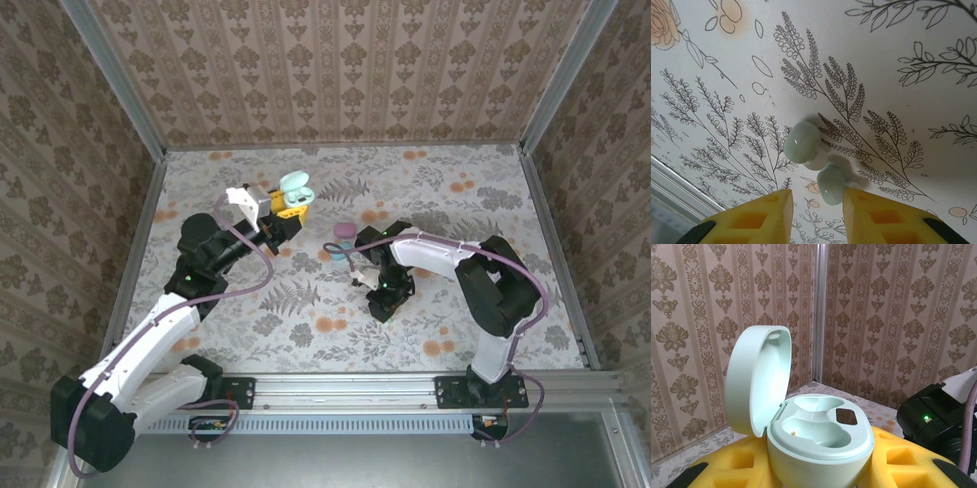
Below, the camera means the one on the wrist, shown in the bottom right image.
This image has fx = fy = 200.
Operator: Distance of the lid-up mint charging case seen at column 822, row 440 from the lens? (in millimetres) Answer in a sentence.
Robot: The range from the camera to the lid-up mint charging case seen at column 822, row 440 is 73 mm.
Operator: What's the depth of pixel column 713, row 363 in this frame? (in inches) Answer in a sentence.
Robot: The distance from the camera to pixel column 713, row 363 is 22.6 in.
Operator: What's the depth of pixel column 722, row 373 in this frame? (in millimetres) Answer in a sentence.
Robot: Looking through the camera, pixel column 722, row 373 is about 603 mm away.
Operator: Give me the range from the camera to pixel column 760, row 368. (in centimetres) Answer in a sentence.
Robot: Pixel column 760, row 368 appears at a camera distance of 8.4 cm.
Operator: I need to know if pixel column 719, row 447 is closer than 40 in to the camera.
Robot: Yes
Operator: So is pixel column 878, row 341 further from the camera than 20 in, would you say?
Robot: Yes
